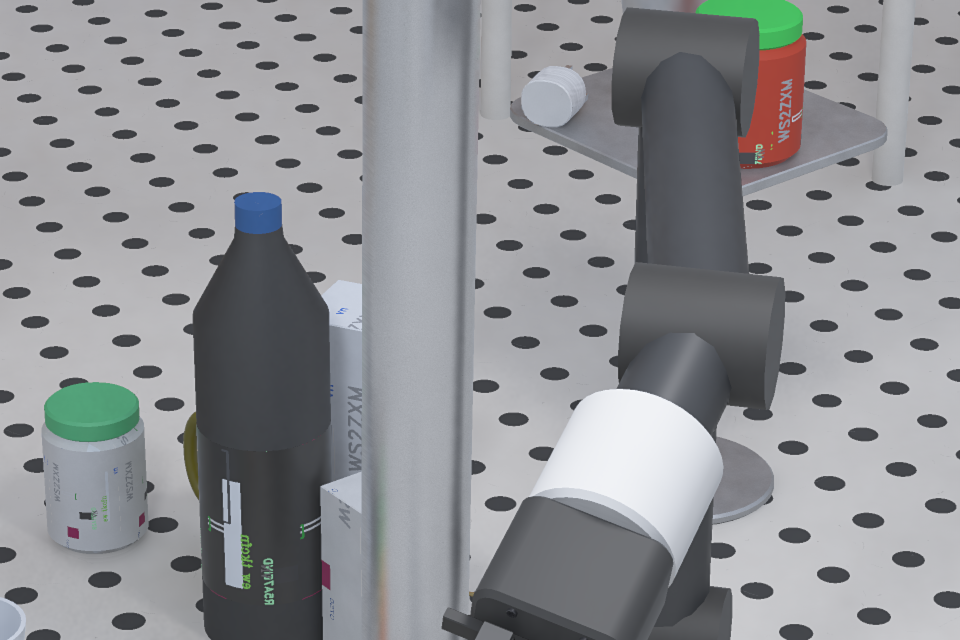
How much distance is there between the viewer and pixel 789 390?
2.452 m

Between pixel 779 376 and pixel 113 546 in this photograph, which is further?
pixel 779 376

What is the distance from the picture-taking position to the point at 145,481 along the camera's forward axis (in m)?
2.222

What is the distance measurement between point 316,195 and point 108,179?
0.622ft

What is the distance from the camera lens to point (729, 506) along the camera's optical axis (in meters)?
2.269

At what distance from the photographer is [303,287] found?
2014mm

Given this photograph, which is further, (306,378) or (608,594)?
(306,378)

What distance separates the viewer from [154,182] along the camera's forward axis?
2.809 metres

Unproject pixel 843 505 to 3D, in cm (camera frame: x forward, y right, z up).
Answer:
(228.8, 26.3, -13.4)

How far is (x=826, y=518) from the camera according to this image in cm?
227.1

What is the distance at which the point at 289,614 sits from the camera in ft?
6.847

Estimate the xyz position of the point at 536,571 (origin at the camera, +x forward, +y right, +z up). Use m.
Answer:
(1.373, 0.025, -0.109)

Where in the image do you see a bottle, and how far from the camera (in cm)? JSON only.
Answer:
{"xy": [262, 434], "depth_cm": 202.5}

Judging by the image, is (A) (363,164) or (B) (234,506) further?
(B) (234,506)

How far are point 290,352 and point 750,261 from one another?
0.751 metres

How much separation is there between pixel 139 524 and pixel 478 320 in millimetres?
438

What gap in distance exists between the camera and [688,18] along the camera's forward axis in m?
1.679

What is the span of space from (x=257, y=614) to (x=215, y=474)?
103 millimetres
